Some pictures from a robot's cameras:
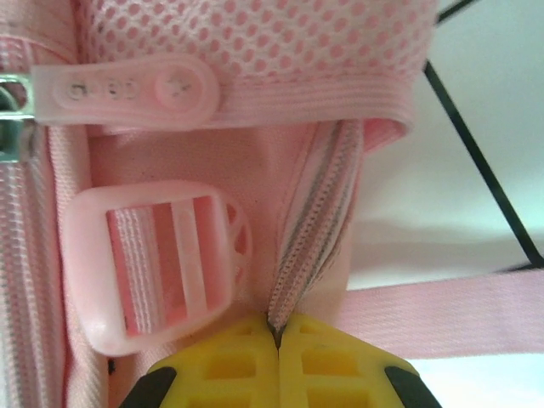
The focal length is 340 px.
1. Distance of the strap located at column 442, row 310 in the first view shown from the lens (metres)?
0.133 metres
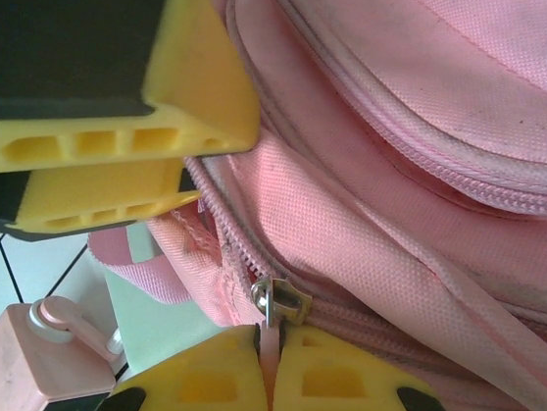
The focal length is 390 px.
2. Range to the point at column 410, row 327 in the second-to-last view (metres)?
0.134 metres
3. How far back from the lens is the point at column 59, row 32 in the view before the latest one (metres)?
0.086 metres
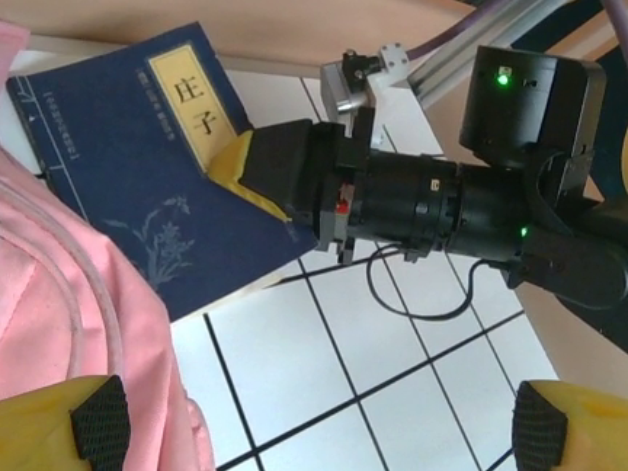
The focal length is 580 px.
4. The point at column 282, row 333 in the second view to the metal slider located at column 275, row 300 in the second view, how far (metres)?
0.009 metres
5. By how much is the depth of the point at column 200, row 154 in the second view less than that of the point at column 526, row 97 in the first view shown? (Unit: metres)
0.027 metres
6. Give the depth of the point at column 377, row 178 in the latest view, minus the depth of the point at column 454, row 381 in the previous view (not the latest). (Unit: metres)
0.242 metres
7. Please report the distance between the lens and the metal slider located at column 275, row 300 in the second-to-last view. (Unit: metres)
0.080 metres
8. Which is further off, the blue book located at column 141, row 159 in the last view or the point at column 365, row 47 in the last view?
the point at column 365, row 47 in the last view
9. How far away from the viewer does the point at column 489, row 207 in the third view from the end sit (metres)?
0.130 metres
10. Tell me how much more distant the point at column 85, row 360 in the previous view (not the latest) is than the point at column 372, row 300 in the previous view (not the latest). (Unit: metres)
0.164 metres
